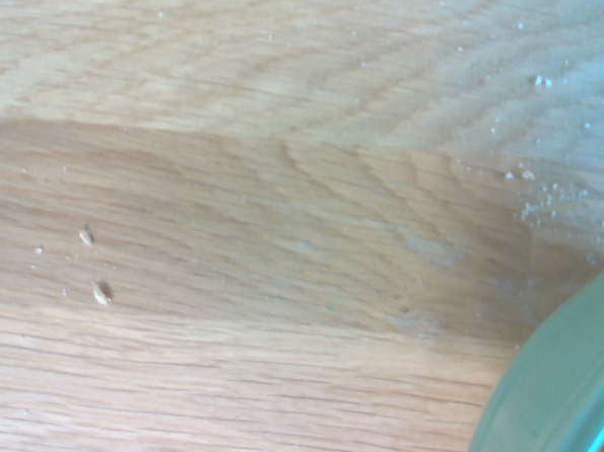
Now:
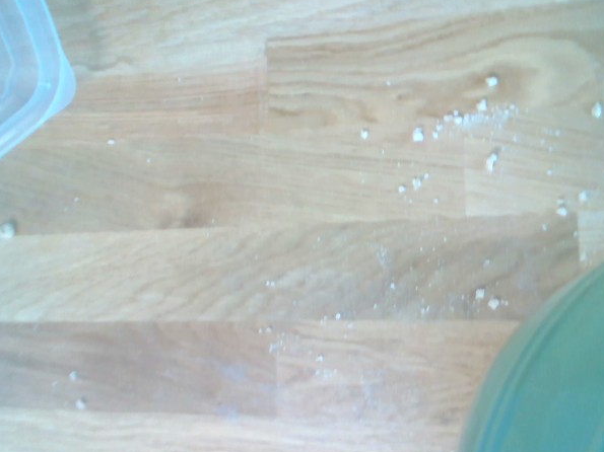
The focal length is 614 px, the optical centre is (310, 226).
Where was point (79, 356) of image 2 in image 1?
[103, 198]
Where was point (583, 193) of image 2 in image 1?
out of view
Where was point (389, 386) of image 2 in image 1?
out of view
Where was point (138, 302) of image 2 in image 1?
[248, 98]
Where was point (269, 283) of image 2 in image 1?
[539, 83]
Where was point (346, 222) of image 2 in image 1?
out of view
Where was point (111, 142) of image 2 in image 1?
out of view
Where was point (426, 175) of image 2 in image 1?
out of view
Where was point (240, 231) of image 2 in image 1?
out of view
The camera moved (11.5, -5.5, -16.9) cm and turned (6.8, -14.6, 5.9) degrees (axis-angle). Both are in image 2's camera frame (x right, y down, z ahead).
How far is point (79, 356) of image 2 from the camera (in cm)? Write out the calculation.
Match in image 1: (103, 198)
Lens distortion: small
Corrected for the turn = (103, 198) rotated by (-6.8, 14.6, -5.9) degrees = (268, 283)
Disparity in x = 268 - 79 = 189 px
Pixels from centre = 268 - 310 = -42 px
Depth = (focal length · move right - pixels from centre · move ahead) / disparity = (614 · 11.5 - (-42) · (-16.9)) / 189 = (7061 - 709.8) / 189 = 6351.2 / 189 = 33.6 cm
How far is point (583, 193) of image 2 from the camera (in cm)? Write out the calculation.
Match in image 1: out of view, so can't triangulate
Depth ≈ 27.5 cm
